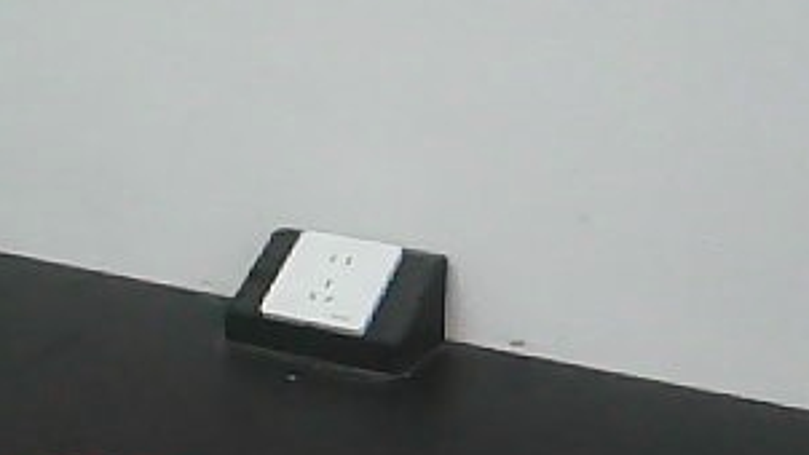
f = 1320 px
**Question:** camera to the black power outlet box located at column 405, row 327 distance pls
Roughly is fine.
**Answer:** 0.96 metres

